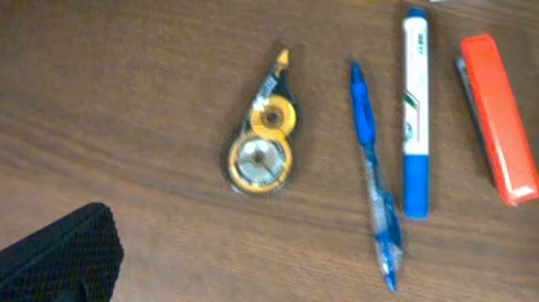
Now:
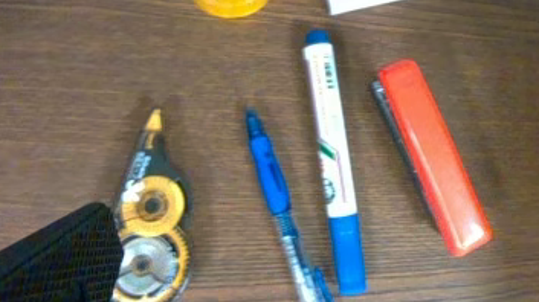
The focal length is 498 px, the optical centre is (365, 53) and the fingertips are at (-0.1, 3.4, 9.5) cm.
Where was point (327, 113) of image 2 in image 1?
[415, 72]
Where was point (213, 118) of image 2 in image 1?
[326, 65]
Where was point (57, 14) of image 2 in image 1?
out of view
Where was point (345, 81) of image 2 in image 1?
[434, 54]
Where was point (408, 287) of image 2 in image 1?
[463, 228]
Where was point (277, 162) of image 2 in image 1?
[370, 106]
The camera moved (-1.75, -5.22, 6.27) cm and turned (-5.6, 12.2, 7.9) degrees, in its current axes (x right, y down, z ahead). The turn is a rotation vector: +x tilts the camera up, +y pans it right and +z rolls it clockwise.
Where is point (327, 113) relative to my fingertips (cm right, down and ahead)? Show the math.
Same point in image 1: (415, 72)
Lens distortion: small
With the camera's turn undone = (415, 72) rotated by (5.6, -12.2, -7.9) degrees = (308, 24)
Parallax in y = 24 - 113 = -89 px
Pixels from centre = 24 - 53 = -29 px
Depth = (focal length * move down - pixels from centre * move ahead) / parallax = (498 * (-5.22) - (-29) * 6.27) / (-89) = (-2599.56 - (-181.83)) / (-89) = -2417.73 / (-89) = 27.2 cm
Right of the camera = (x - centre x) * depth / focal length = (327 - 365) * 27.2 / 498 = -2.1 cm
Down from the camera = (y - centre y) * depth / focal length = (113 - 53) * 27.2 / 498 = 3.3 cm
From the fingertips = (right, down, depth) - fingertips = (-2.1, 3.3, 27.2) - (-0.1, 3.4, 9.5) = (-2.0, -0.1, 17.7) cm
If I closed now, would that point be between the fingertips? no
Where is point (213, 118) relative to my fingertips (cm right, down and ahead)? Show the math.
Same point in image 1: (326, 65)
Lens distortion: small
With the camera's turn undone = (326, 65) rotated by (5.6, -12.2, -7.9) degrees = (215, 29)
Parallax in y = 29 - 118 = -89 px
Pixels from centre = 29 - 53 = -24 px
Depth = (focal length * move down - pixels from centre * move ahead) / parallax = (498 * (-5.22) - (-24) * 6.27) / (-89) = (-2599.56 - (-150.48)) / (-89) = -2449.08 / (-89) = 27.5 cm
Right of the camera = (x - centre x) * depth / focal length = (213 - 365) * 27.5 / 498 = -8.4 cm
Down from the camera = (y - centre y) * depth / focal length = (118 - 53) * 27.5 / 498 = 3.6 cm
From the fingertips = (right, down, depth) - fingertips = (-8.4, 3.6, 27.5) - (-0.1, 3.4, 9.5) = (-8.3, 0.2, 18.0) cm
If I closed now, would that point be between the fingertips? no
